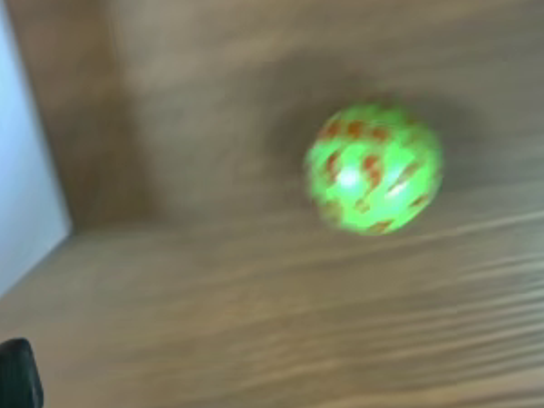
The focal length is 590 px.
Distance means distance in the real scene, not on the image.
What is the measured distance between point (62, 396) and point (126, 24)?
0.244 m

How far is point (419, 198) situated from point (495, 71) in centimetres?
9.2

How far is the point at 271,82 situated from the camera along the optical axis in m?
0.323

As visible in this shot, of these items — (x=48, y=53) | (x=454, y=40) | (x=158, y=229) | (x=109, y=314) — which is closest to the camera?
(x=454, y=40)

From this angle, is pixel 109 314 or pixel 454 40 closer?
pixel 454 40

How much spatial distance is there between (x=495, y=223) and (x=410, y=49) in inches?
4.52

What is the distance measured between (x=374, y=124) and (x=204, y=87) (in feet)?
0.341

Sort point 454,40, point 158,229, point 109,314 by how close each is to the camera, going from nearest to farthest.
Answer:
point 454,40
point 158,229
point 109,314

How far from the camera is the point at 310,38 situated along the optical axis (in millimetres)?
312

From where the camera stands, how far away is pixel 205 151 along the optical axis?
0.341m

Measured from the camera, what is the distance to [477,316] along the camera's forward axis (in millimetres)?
358

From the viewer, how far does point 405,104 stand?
1.046 ft

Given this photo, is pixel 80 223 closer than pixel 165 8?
No

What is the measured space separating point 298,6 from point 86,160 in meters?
0.150

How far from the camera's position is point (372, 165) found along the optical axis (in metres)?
0.269

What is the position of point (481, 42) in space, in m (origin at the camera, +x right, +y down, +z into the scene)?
(0.114, -0.087, 0.303)

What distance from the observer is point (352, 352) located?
1.233 ft

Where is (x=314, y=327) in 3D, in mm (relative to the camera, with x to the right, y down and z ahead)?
(28, 76, 372)

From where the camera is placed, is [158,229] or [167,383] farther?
[167,383]

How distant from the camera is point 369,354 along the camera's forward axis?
1.231 feet

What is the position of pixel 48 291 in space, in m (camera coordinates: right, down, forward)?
(-0.135, 0.052, 0.382)

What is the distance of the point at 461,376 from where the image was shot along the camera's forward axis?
0.374 meters

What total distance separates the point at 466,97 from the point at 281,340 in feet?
0.612
